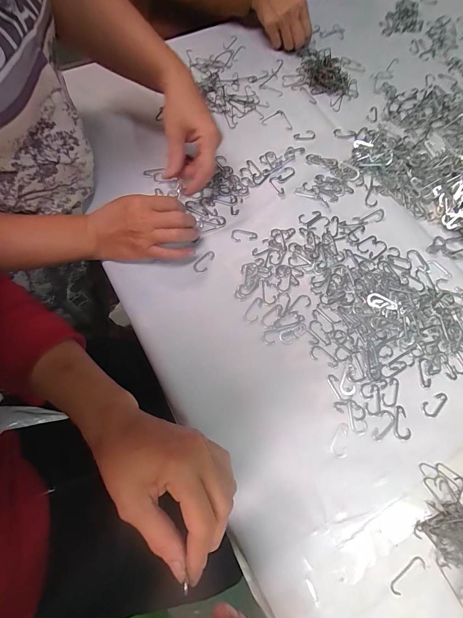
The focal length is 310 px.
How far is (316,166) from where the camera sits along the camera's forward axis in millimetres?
475

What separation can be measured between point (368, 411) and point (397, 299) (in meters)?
0.148

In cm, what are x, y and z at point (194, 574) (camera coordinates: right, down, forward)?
(-2.4, 17.3, 20.0)

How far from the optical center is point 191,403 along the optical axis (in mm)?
352

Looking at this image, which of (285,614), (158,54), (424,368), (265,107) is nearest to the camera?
(285,614)

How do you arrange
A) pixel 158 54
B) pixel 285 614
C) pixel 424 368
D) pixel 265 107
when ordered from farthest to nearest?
pixel 265 107, pixel 158 54, pixel 424 368, pixel 285 614

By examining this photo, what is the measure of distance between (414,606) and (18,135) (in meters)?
0.592

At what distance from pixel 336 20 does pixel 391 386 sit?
706mm

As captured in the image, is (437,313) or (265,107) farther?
(265,107)

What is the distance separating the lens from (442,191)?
45.7cm

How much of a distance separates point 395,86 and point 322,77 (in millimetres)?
141

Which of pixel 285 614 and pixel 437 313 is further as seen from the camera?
pixel 437 313

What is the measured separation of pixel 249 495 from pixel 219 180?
0.410 metres

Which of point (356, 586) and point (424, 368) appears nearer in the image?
point (356, 586)

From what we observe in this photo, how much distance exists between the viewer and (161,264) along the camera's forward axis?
1.334 ft

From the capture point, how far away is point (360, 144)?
48.6cm

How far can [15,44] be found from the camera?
26.2 centimetres

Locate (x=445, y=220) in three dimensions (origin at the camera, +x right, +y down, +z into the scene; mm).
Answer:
(310, -129, 443)

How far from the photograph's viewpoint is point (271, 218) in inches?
16.99

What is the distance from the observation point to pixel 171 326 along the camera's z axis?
1.230ft

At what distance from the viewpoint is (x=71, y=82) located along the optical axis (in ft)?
1.693

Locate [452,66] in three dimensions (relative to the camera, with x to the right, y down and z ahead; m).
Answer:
(0.414, -0.455, 0.575)

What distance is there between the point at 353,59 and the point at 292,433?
65.8 centimetres
